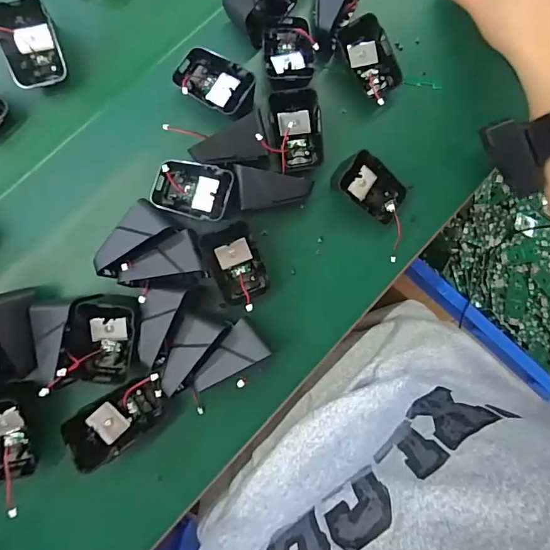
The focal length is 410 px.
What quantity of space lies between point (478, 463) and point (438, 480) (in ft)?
0.080

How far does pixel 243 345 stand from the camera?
0.351 meters

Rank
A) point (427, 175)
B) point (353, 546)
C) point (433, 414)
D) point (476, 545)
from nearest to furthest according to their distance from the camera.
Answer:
point (476, 545)
point (353, 546)
point (433, 414)
point (427, 175)

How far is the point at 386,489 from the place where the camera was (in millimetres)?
262

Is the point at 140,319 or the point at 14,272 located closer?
the point at 140,319

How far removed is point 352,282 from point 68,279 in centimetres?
25.0

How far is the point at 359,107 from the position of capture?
374 mm

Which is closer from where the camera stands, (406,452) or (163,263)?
(406,452)

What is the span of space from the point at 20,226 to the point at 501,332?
0.643 m

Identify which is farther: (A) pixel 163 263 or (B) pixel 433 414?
(A) pixel 163 263

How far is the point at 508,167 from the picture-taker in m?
0.334

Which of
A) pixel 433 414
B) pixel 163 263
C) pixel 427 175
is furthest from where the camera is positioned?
pixel 427 175

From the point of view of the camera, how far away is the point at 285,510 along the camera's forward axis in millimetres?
381

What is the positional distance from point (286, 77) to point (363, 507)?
318 mm

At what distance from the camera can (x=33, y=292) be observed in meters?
0.360

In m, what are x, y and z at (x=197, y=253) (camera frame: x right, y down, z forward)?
(-0.060, -0.021, 0.346)

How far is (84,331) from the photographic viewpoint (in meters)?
0.362

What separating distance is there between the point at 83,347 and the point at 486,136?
0.378 meters

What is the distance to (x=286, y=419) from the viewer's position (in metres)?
0.440

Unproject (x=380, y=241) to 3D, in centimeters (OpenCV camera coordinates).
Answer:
(10.2, -3.4, 38.1)

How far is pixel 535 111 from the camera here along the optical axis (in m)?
0.308

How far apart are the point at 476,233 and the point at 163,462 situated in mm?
554

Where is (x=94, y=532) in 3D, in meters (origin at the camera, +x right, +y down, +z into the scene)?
(-0.143, 0.205, 0.402)
